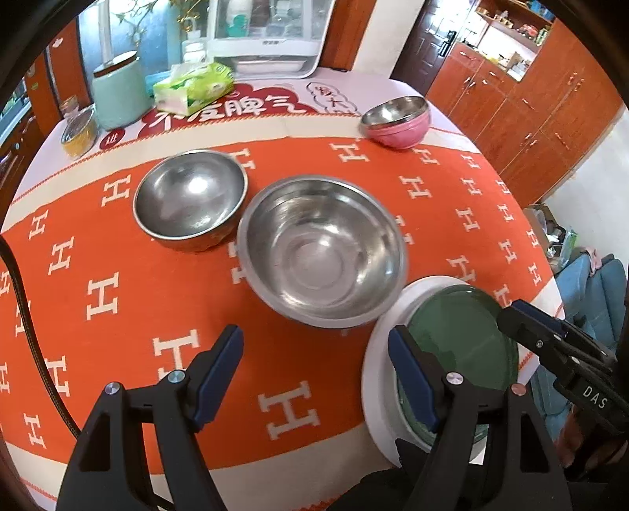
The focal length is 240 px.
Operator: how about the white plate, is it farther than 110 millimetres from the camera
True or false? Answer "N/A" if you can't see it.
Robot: True.
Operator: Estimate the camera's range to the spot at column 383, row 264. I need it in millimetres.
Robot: 232
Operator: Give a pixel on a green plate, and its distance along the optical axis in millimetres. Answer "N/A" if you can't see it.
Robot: column 460, row 354, 202 millimetres
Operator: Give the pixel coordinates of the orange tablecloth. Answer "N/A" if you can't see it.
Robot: column 118, row 299
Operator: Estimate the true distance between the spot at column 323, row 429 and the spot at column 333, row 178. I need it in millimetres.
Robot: 244
